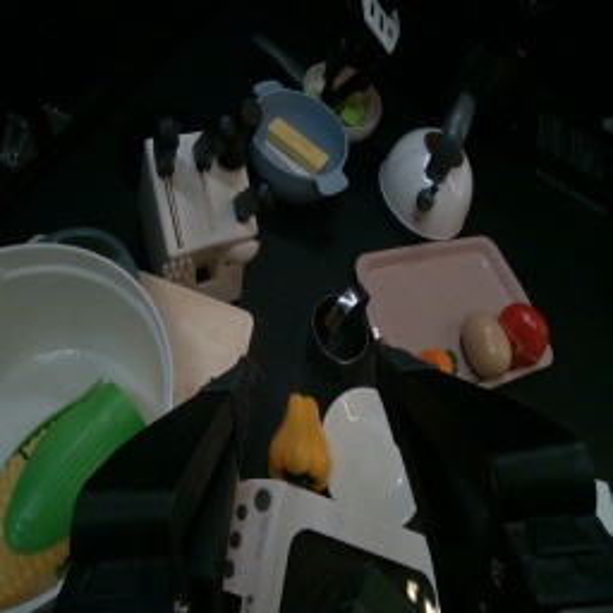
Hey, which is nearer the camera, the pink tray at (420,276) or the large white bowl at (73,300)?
It's the large white bowl.
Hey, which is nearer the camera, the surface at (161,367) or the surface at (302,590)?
It's the surface at (161,367).
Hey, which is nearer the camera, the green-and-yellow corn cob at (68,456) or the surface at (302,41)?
It's the green-and-yellow corn cob at (68,456).
